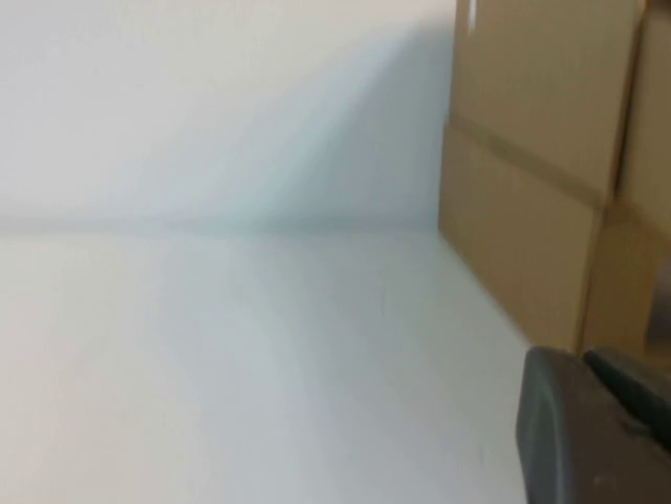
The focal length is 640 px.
Estimate the distance from the camera to pixel <381, 185>.
=> 647 mm
Find the depth of pixel <262, 185>.
=> 637 mm
What depth does the camera see pixel <298, 364> at?
=> 412 mm
Which of pixel <221, 450> and pixel <150, 70> is the camera farther from?
=> pixel <150, 70>
What depth does the camera see pixel <289, 43> at?
=> 584 mm
How far away from the viewer does pixel <29, 226> sit?
=> 617 mm
